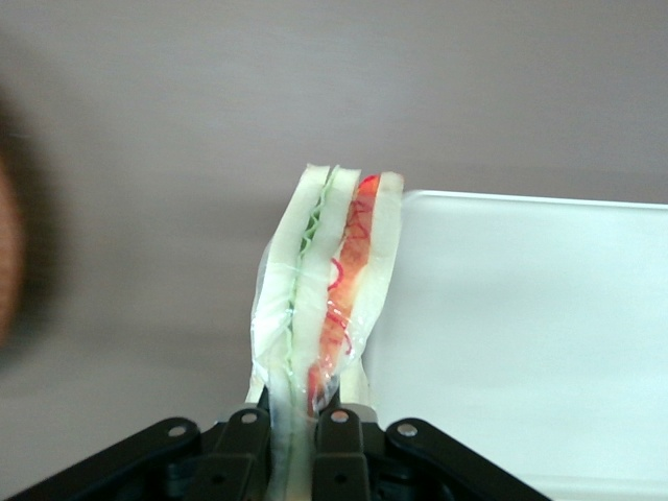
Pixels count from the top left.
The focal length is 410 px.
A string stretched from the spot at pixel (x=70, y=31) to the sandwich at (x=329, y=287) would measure 10.6 inches.
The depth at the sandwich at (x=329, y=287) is 5.3 inches.
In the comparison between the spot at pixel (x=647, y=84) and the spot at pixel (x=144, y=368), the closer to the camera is the spot at pixel (x=647, y=84).
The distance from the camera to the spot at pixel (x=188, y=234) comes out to 11.9 inches.
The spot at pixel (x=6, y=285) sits 10.2 inches from the camera.
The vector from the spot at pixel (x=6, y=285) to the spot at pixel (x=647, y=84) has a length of 17.6 inches.
